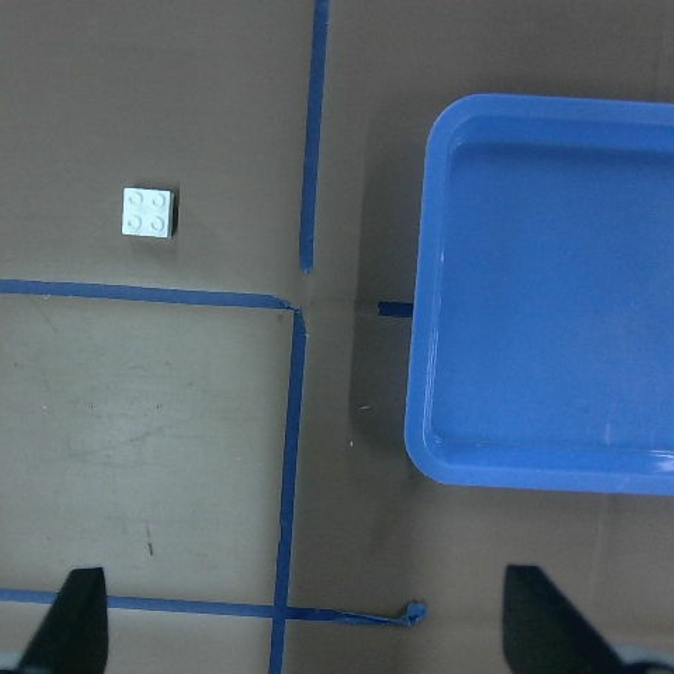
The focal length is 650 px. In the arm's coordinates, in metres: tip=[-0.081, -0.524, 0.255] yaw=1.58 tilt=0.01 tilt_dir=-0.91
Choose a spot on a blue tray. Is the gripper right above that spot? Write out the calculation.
Blue tray: at (558, 347)
Where the gripper would land: (283, 375)
Error right in the picture ≈ 0.180 m
Error up in the picture ≈ 0.016 m
Picture right, in the arm's axes = (cos(yaw), sin(yaw)) = (cos(1.58), sin(1.58)) = (-0.009, 1.000)
Picture up, in the arm's axes = (-sin(yaw), cos(yaw)) = (-1.000, -0.009)
Move = error right * picture right + error up * picture up = 0.180 * (-0.009, 1.000) + 0.016 * (-1.000, -0.009) = (-0.018, 0.180) m
Target = tip + move = (-0.081, -0.524) + (-0.018, 0.180) = (-0.099, -0.344) m
Length of the move = sqrt((-0.018)^2 + 0.180^2) = 0.181 m
Lined up (within 0.02 m)? 0.181 >= 0.02, so no
